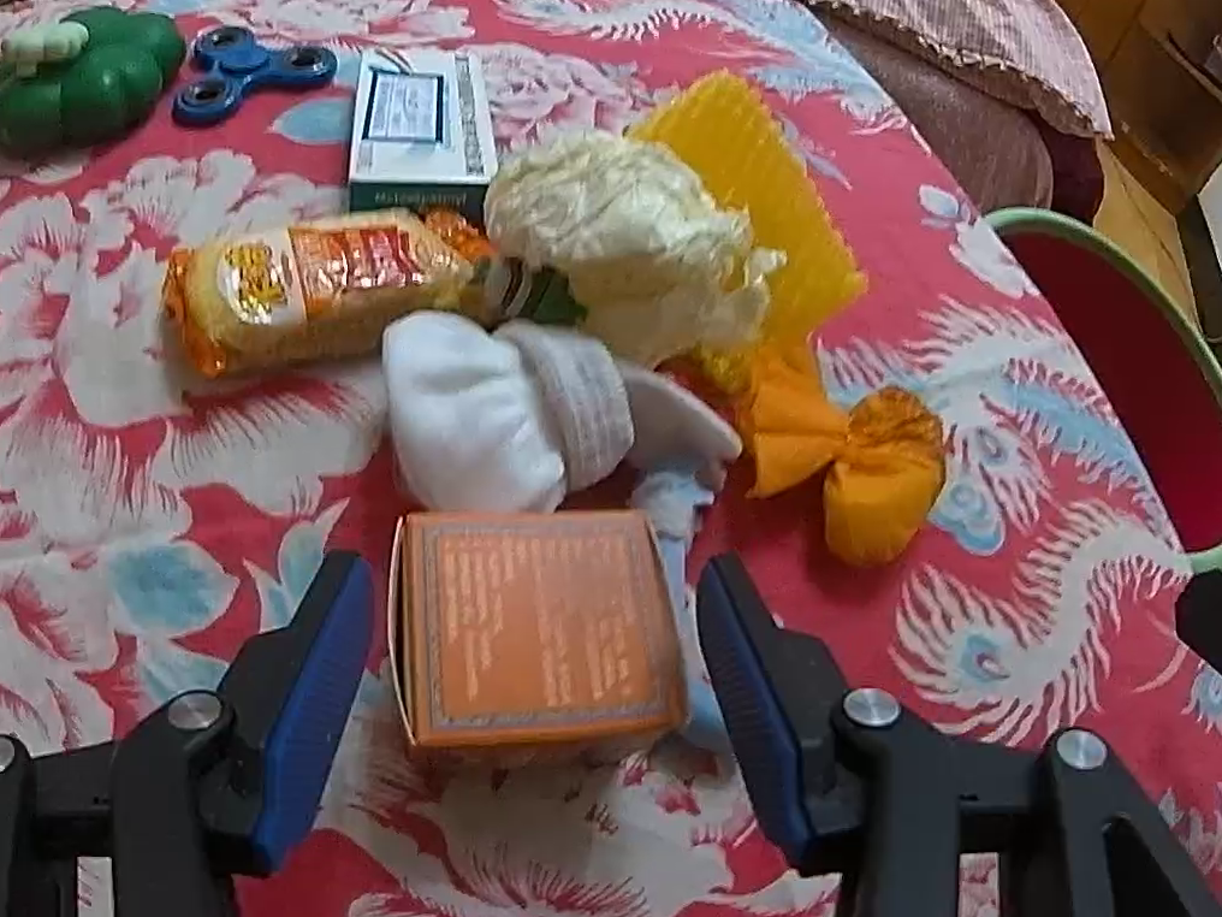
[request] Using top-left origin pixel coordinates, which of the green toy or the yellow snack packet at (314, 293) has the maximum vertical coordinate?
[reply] the yellow snack packet
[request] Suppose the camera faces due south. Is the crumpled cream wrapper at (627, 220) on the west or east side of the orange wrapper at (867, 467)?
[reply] east
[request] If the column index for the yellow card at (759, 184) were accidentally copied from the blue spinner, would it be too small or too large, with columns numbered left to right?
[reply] too small
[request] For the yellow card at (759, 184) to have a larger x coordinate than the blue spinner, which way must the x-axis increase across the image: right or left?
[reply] right
